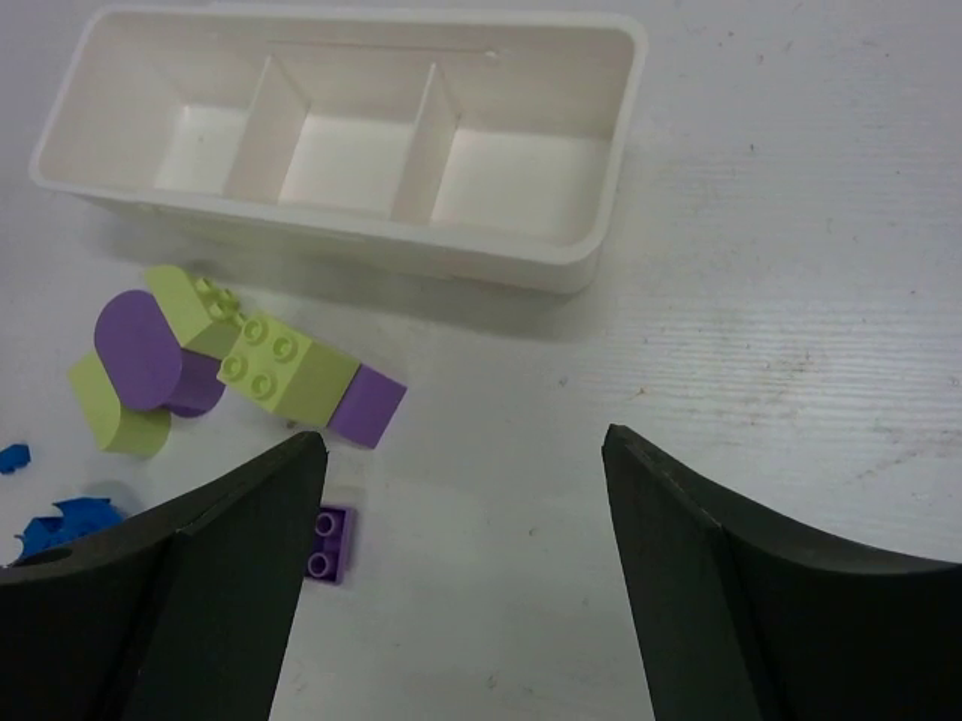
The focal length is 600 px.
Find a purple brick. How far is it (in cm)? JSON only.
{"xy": [369, 404], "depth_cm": 26.1}
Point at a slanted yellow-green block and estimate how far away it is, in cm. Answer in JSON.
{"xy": [122, 428], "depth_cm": 27.0}
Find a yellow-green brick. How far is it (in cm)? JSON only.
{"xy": [202, 311], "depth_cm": 26.9}
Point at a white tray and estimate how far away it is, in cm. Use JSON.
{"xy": [412, 141], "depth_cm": 24.8}
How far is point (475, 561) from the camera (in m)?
0.247
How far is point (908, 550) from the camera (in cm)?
21.1
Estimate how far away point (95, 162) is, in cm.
29.8
